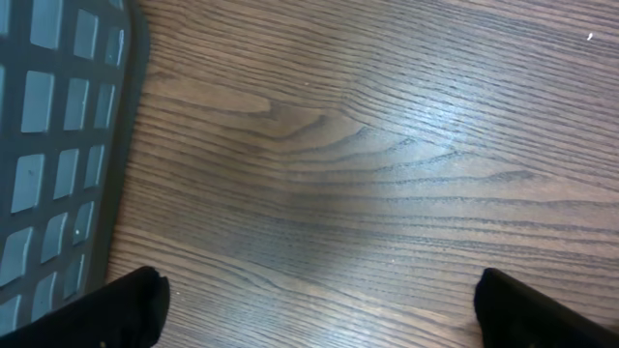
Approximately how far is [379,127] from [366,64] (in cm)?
4.4

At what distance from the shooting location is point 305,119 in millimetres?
224

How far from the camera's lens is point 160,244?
24.7 cm

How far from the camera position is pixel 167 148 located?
0.236 metres

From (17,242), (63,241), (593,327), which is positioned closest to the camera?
(593,327)

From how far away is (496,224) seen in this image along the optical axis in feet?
0.726

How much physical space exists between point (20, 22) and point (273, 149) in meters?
0.143

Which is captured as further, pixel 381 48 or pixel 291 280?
pixel 291 280

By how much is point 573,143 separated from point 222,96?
244mm

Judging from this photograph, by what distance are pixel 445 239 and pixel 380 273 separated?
53 millimetres

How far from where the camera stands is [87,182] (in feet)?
0.604

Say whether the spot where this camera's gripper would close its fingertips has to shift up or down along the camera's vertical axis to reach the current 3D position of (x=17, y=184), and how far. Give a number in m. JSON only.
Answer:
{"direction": "up", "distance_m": 0.030}

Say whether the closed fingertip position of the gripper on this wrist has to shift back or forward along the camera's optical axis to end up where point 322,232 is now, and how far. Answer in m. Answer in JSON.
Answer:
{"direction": "forward", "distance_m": 0.139}

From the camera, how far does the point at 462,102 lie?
0.697 feet

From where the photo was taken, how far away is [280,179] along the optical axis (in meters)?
0.231

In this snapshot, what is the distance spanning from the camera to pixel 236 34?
0.721ft

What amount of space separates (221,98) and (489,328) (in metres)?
0.206

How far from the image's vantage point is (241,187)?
0.769 feet

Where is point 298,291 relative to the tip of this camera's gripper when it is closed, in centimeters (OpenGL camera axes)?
(-0.9, -5.6, -14.7)

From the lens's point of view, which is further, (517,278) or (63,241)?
(517,278)

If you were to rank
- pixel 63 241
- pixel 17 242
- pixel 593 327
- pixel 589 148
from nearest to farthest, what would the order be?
pixel 593 327, pixel 17 242, pixel 63 241, pixel 589 148

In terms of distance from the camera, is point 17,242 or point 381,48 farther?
point 381,48

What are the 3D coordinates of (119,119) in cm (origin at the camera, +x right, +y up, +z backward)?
(-13.1, 3.8, -21.3)

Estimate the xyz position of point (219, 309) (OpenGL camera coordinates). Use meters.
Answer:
(-0.073, -0.108, -0.250)

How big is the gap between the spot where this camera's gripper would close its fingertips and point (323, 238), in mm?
140

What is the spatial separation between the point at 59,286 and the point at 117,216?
2.76 inches

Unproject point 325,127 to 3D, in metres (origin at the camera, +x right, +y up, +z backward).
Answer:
(0.010, 0.034, -0.223)
